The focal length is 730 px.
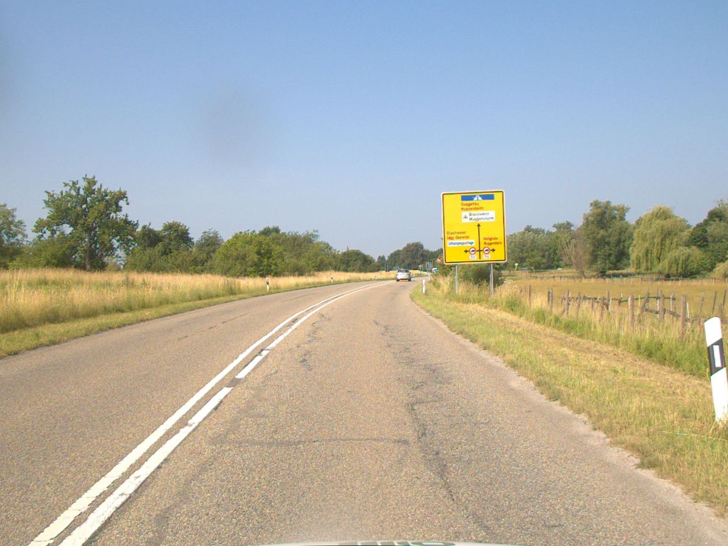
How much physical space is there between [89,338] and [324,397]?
9.10m

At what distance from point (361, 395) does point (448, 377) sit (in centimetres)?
190

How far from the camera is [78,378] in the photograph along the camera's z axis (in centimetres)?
1006

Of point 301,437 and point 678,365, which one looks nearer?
point 301,437

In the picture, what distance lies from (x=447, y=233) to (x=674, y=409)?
98.0 ft

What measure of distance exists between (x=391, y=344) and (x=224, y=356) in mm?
3664

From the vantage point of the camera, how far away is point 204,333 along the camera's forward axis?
672 inches

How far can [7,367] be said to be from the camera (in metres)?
11.3

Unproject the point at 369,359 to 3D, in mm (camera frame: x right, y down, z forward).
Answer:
(97, 1368, 12204)

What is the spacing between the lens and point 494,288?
39563 mm

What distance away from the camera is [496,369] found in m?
11.0

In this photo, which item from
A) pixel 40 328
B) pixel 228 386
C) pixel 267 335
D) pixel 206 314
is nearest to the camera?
pixel 228 386

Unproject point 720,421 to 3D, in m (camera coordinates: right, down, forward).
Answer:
(3.11, 1.23, 6.45)

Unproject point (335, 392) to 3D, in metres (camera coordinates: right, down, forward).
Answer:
(-0.36, 1.40, 9.04)

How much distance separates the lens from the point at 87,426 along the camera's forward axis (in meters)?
7.14

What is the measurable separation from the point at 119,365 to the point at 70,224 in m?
61.7

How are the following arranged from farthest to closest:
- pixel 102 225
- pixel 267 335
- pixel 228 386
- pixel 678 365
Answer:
pixel 102 225 → pixel 267 335 → pixel 678 365 → pixel 228 386

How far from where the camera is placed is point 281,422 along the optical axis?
737cm

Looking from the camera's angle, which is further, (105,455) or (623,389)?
(623,389)

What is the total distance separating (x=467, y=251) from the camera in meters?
36.6

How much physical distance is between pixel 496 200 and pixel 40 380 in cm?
2915

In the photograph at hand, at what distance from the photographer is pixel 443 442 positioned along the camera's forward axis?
6.57m

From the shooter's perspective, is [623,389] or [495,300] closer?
[623,389]
